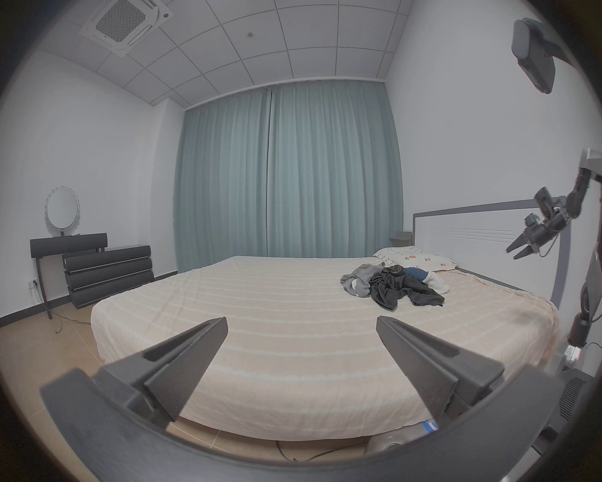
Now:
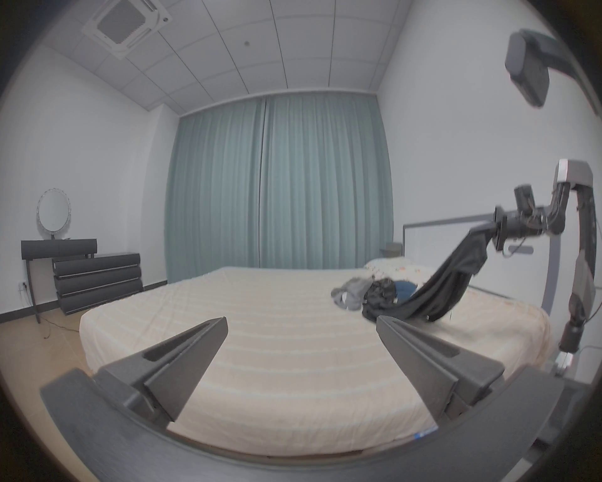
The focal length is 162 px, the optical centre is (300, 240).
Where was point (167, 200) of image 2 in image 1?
[176, 192]
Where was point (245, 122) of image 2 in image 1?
[251, 113]
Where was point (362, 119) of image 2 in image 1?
[370, 107]
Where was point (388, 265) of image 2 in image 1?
[397, 254]
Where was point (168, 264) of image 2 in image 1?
[178, 254]
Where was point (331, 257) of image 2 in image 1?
[340, 244]
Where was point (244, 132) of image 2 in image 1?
[250, 123]
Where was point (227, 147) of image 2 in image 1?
[234, 138]
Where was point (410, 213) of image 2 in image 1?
[419, 202]
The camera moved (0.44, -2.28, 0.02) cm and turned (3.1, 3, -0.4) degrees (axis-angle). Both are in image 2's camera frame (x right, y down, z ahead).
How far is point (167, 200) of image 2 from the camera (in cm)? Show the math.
In image 1: (176, 192)
Lens distortion: too large to triangulate
Depth by eye ≈ 210.2 cm
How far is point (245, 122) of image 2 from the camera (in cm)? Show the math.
In image 1: (251, 113)
Lens distortion: too large to triangulate
Depth by eye ≈ 197.8 cm
